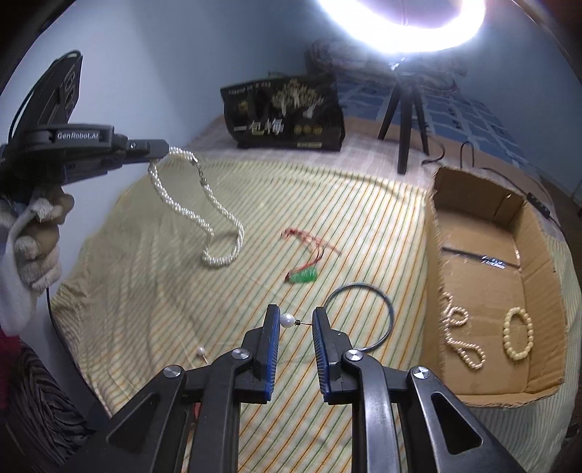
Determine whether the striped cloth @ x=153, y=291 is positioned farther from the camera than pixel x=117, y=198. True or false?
False.

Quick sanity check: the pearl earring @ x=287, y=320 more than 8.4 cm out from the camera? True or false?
True.

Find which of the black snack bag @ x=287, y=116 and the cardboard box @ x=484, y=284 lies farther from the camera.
The black snack bag.

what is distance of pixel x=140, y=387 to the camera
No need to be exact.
18 cm.

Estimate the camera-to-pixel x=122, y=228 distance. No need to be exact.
35 cm.

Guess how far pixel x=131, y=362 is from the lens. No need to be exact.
20 cm.

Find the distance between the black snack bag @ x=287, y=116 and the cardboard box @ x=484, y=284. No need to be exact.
41 cm.

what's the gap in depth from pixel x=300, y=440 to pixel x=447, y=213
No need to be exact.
11 cm.

